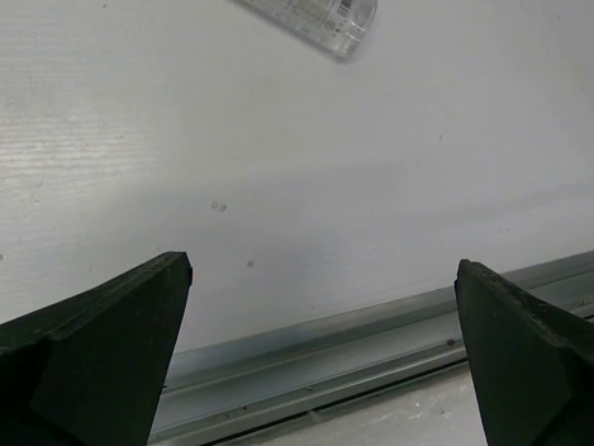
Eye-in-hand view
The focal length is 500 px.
the depth at point (129, 433) (metres)?
0.114

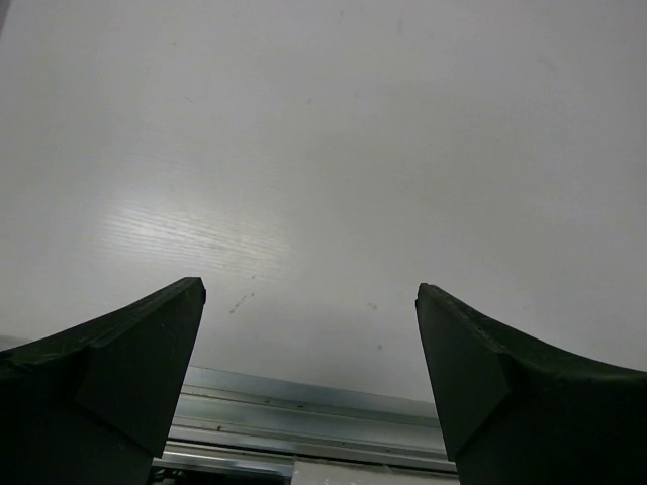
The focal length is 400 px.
the depth at point (310, 26) (metres)?
0.404

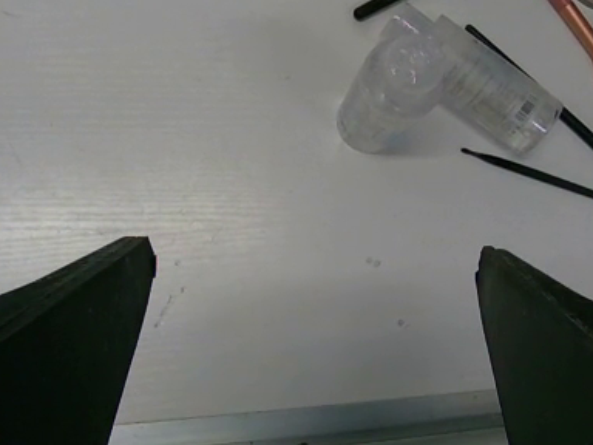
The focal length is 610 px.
the depth at point (301, 23) (metres)?
0.380

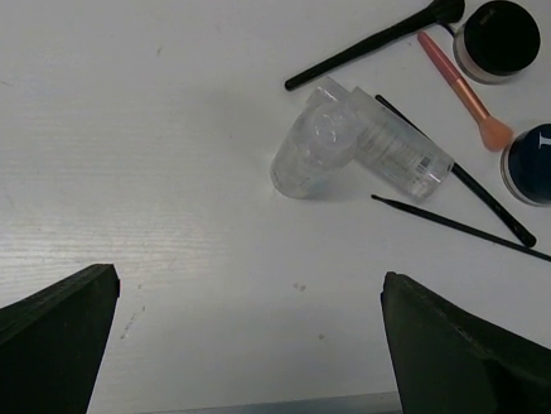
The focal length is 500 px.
the depth at point (194, 44) (metres)?
0.391

